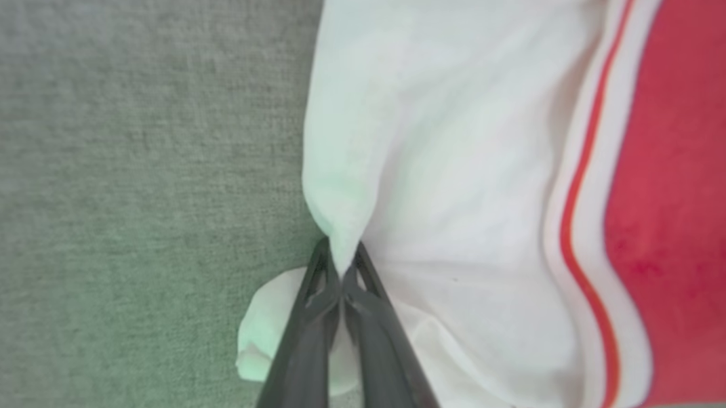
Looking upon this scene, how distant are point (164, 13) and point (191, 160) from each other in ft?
0.10

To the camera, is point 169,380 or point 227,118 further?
point 169,380

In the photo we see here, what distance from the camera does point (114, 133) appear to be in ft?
0.22

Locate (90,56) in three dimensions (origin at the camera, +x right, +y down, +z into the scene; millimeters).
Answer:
(-56, -30, 63)

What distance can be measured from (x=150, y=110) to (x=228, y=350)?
6.6 centimetres

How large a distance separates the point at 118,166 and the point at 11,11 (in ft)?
0.12

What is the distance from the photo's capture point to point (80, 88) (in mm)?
65

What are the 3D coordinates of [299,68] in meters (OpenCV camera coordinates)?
(-0.014, -0.030, 0.072)

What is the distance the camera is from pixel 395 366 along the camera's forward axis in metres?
0.06

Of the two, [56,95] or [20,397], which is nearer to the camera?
[56,95]

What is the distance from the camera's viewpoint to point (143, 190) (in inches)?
2.87

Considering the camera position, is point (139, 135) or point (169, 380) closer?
point (139, 135)

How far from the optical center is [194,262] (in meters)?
0.08

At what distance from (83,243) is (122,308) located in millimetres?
20

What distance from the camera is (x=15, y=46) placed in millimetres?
60

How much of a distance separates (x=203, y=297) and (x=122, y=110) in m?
0.05

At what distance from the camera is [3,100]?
0.206 ft

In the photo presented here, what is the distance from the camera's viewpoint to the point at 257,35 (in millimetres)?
68

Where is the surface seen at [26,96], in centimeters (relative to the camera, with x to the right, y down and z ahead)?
(-7.1, -2.3, 6.3)

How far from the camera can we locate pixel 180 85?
67mm
